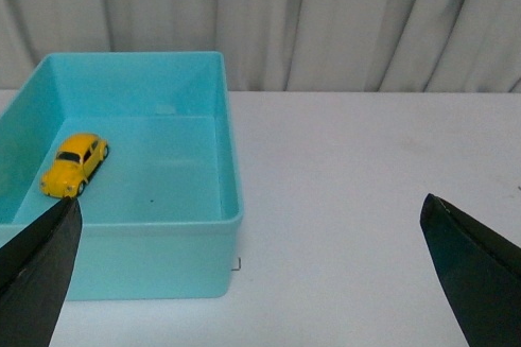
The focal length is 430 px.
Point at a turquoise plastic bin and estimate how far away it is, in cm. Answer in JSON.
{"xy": [160, 205], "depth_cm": 46.1}
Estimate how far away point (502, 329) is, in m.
0.078
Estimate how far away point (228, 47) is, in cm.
63.4
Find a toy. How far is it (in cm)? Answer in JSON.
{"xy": [83, 152], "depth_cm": 47.4}
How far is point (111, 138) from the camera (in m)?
0.571
